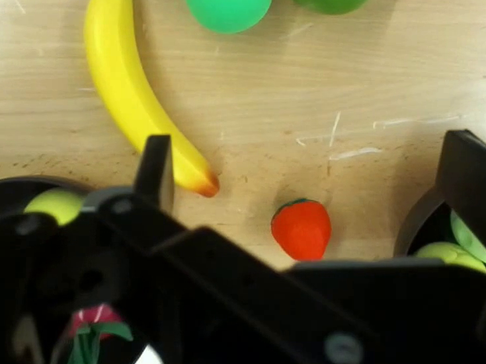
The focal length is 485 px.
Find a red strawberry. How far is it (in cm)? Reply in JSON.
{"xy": [302, 230], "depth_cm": 35.9}
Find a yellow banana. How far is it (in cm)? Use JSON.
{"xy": [121, 77], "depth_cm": 34.1}
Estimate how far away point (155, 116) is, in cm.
35.1
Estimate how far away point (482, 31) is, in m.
0.371
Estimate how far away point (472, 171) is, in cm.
13.9
